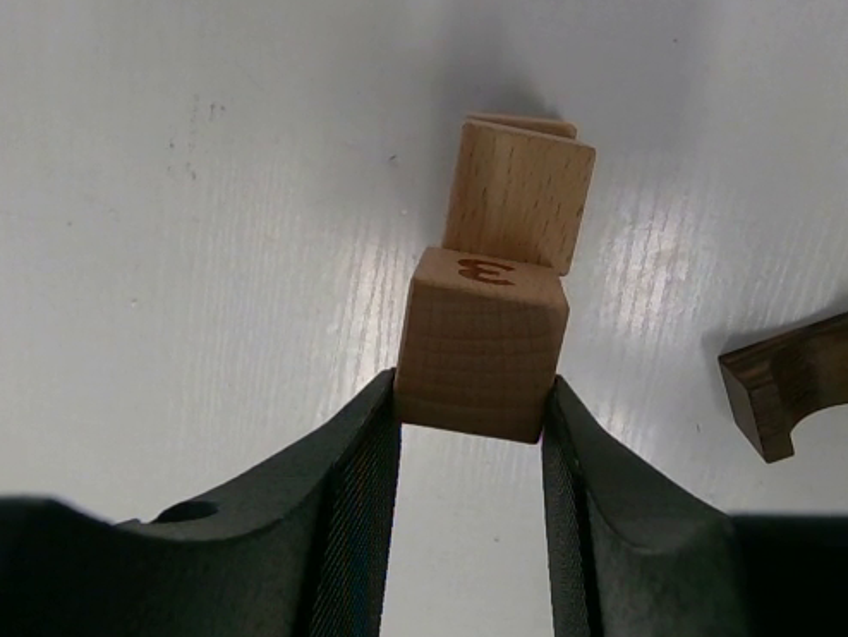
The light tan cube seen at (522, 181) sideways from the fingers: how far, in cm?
1.1 centimeters right.
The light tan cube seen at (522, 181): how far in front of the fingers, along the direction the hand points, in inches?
1.3 inches more.
